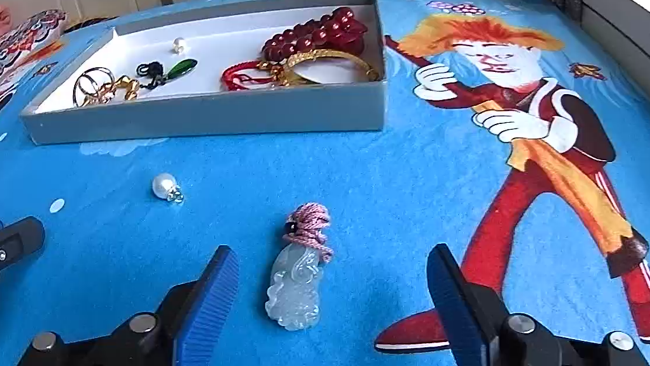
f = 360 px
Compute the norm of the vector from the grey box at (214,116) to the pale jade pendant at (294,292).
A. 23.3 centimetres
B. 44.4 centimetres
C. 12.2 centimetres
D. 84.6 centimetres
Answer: C
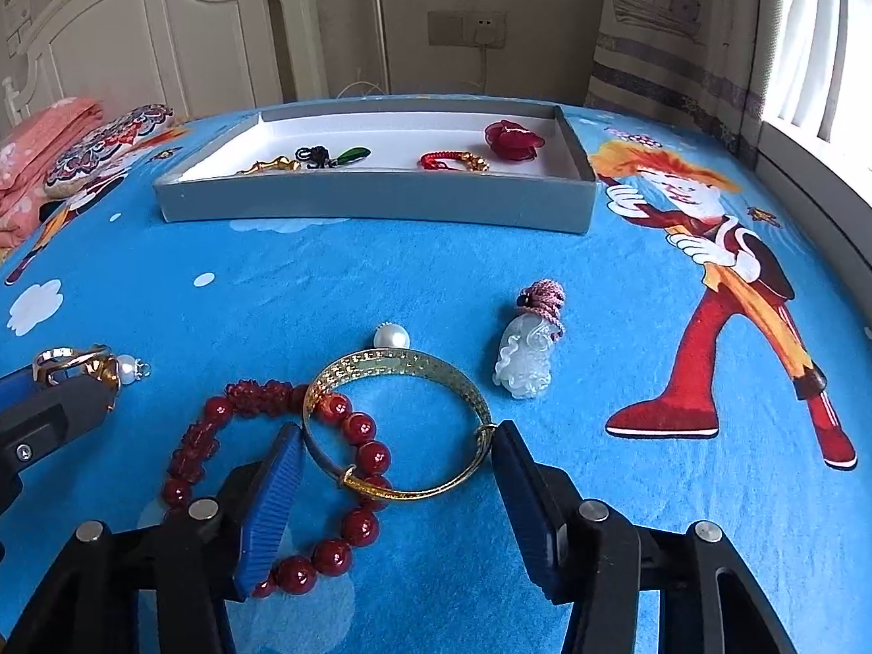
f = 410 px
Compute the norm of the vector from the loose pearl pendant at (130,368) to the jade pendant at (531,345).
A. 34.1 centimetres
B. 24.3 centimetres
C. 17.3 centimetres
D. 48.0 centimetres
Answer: C
